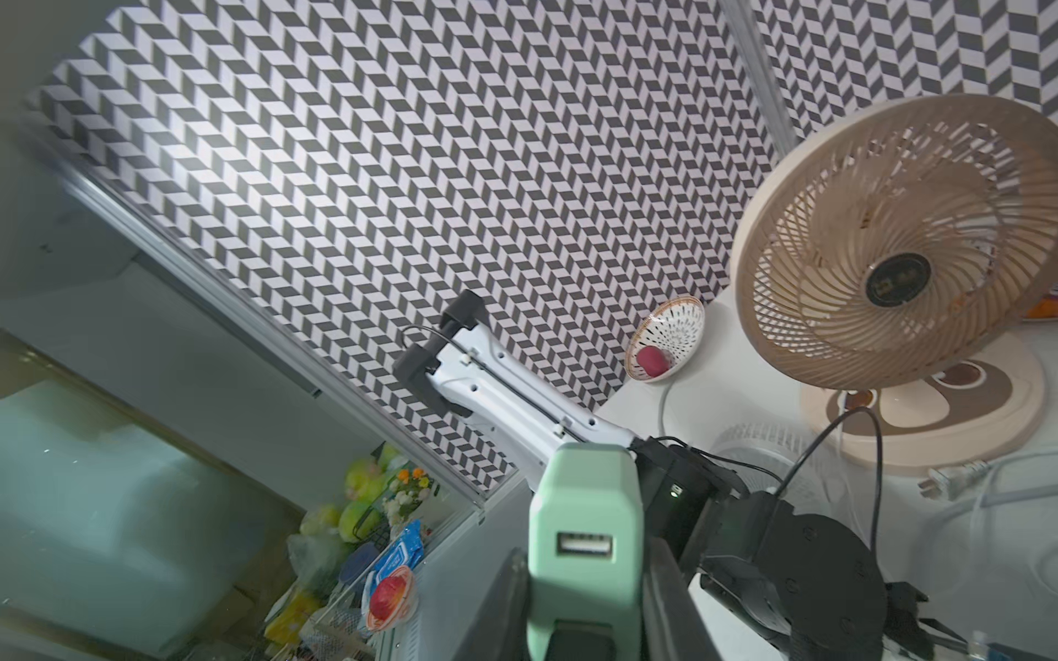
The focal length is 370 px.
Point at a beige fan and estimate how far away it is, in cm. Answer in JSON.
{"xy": [898, 237], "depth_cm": 30.8}
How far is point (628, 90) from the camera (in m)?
0.638
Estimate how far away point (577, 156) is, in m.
0.644
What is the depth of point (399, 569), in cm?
68.3
